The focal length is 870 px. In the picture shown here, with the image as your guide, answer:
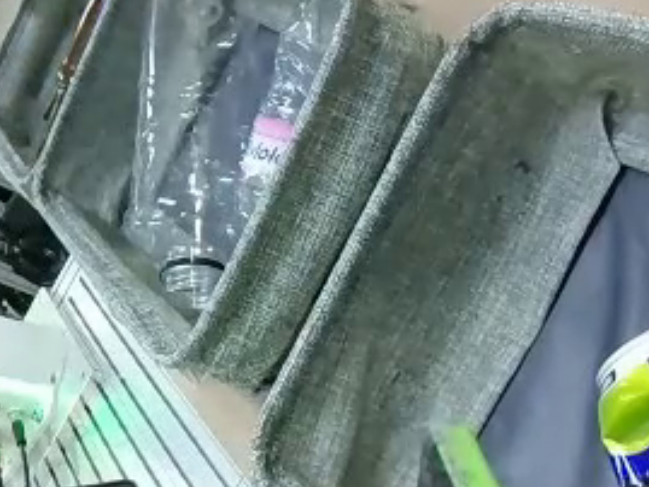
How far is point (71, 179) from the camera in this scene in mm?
644

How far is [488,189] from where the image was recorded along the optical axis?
1.252 feet

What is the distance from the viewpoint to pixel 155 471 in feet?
2.583

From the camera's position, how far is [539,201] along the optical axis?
383 mm

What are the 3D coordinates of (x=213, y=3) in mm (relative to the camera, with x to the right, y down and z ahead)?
(-80, -181, 641)

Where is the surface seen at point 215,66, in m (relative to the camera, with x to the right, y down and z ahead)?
(-0.080, -0.134, 0.650)

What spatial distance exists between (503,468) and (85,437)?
638mm

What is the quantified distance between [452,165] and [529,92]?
4.8cm

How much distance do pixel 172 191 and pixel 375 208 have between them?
1.052 ft

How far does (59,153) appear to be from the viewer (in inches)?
24.90

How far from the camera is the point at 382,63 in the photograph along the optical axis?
416 millimetres

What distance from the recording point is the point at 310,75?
0.471 metres

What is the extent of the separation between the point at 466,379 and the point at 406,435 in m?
0.037

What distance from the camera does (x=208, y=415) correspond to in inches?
20.60

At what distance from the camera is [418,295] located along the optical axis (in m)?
0.381

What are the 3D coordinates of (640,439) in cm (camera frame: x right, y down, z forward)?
(10.4, 6.3, 26.9)

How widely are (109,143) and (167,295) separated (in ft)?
0.636

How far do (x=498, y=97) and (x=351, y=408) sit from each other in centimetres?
14.6
